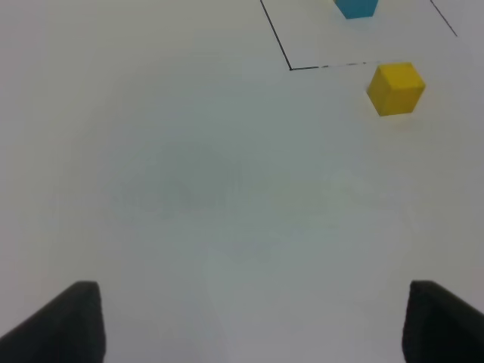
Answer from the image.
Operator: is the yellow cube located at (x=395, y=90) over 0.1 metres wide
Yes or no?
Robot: no
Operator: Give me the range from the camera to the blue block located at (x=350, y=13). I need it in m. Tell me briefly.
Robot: About 0.611 metres.
